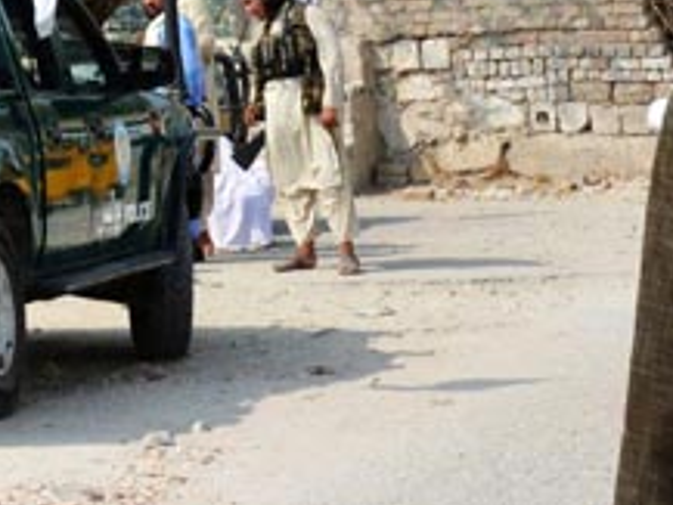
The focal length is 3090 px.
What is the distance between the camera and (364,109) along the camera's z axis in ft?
77.8

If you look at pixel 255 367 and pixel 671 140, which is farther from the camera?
pixel 255 367

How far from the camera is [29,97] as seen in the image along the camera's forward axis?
1265cm

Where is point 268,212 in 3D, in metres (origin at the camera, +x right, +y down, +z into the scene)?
(-0.41, -0.24, 18.72)

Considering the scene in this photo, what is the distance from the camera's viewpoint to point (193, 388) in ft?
43.0

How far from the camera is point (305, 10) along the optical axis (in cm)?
1758

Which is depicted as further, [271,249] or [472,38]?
[472,38]

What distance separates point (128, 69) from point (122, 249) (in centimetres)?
95

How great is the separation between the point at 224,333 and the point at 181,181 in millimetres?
924

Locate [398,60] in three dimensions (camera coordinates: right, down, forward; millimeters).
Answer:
(480, -1491, 24041)

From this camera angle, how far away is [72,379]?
44.9 feet

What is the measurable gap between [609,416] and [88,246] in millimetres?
2699

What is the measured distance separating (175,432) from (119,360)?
8.63 ft

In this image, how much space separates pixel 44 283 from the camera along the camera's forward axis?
12682mm

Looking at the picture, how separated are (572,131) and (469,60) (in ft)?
3.16

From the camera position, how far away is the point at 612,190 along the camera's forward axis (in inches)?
920

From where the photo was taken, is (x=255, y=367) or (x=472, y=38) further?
(x=472, y=38)

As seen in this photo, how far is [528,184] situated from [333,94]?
6.78 metres

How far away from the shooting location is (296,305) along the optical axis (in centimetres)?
1616

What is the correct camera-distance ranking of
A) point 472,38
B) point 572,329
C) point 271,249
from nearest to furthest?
point 572,329
point 271,249
point 472,38

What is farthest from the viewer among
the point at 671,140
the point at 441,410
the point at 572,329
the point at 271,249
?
the point at 271,249

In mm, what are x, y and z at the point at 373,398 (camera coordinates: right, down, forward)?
(149, 588, 12539)

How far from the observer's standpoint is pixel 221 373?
1358cm
